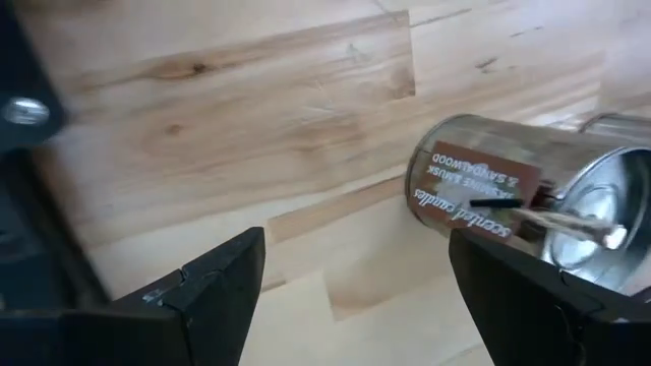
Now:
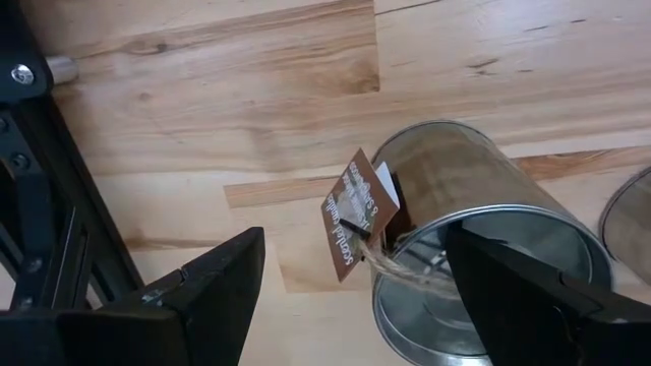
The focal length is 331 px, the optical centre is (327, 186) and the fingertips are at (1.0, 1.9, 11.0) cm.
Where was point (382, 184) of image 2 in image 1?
[505, 158]
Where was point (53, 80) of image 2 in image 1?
[65, 118]
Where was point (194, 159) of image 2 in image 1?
[234, 195]
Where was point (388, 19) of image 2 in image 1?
[420, 31]
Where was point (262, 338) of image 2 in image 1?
out of view
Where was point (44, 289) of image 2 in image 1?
out of view
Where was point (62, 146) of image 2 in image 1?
[52, 216]
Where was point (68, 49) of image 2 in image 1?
[63, 80]
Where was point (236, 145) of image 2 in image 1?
[284, 169]
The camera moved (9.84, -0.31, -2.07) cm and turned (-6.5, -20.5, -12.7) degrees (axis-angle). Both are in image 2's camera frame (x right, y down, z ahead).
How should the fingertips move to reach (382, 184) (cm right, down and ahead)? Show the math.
Match in image 1: (505, 158)
Lens distortion: small
With the camera's turn undone = (505, 158) rotated by (6.5, 20.5, 12.7) degrees = (715, 174)
Disparity in x = 715 - 382 = 333 px
Pixels from centre = 715 - 327 = 388 px
Depth = (focal length * move right - pixels from centre * move ahead) / disparity = (331 * 9.84 - 388 * (-2.07)) / 333 = (3257.04 - (-803.16)) / 333 = 4060.2 / 333 = 12.2 cm
Right of the camera = (x - centre x) * depth / focal length = (382 - 327) * 12.2 / 331 = 2.0 cm
Down from the camera = (y - centre y) * depth / focal length = (184 - 186) * 12.2 / 331 = -0.1 cm
From the fingertips = (right, down, depth) - fingertips = (2.0, -0.1, 12.2) - (1.0, 1.9, 11.0) = (1.0, -2.0, 1.2) cm
Between the fingers? no
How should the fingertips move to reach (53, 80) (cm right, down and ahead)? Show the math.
Match in image 1: (65, 118)
Lens distortion: small
With the camera's turn undone = (65, 118) rotated by (6.5, 20.5, 12.7) degrees = (235, 56)
Disparity in x = 235 - 53 = 182 px
Pixels from centre = 235 - 327 = -92 px
Depth = (focal length * move right - pixels from centre * move ahead) / disparity = (331 * 9.84 - (-92) * (-2.07)) / 182 = (3257.04 - 190.44) / 182 = 3066.6 / 182 = 16.8 cm
Right of the camera: about -14.1 cm
Down from the camera: about -5.5 cm
From the fingertips = (right, down, depth) - fingertips = (-14.1, -5.5, 16.8) - (1.0, 1.9, 11.0) = (-15.1, -7.4, 5.8) cm
Between the fingers? no
